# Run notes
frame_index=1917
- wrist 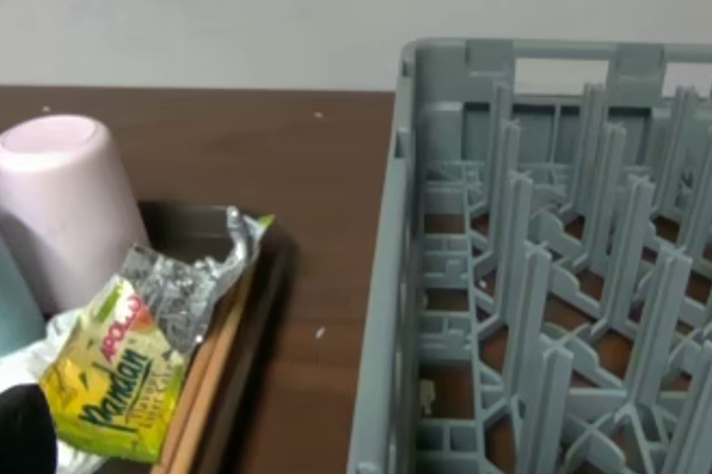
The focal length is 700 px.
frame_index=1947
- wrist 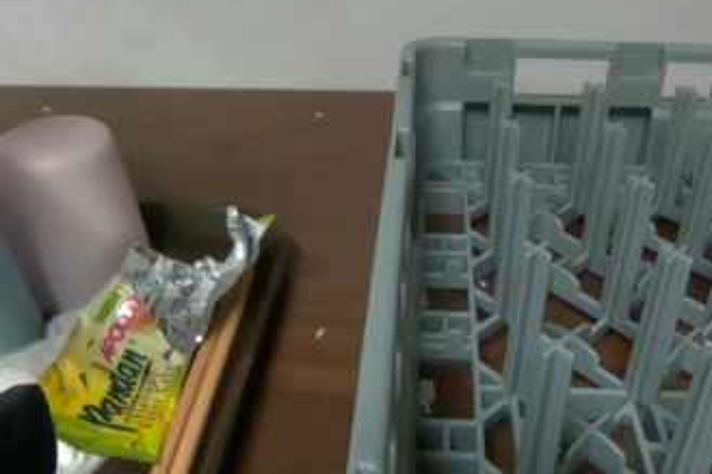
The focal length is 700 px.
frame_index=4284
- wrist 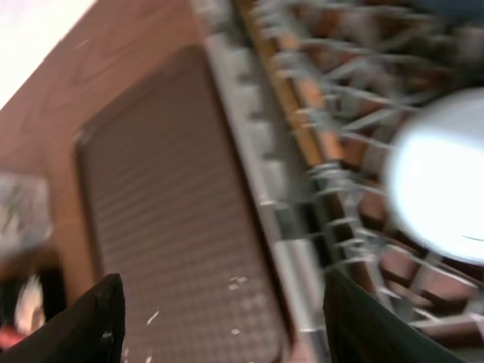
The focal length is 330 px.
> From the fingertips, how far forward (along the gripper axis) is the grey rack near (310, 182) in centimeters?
21.8 cm
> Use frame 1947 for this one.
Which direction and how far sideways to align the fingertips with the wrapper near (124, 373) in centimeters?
Left 12.4 cm
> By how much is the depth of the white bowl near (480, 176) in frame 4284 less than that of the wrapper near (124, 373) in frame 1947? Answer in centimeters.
11.8 cm
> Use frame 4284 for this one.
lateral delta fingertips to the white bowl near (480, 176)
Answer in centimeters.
Right 14.4 cm
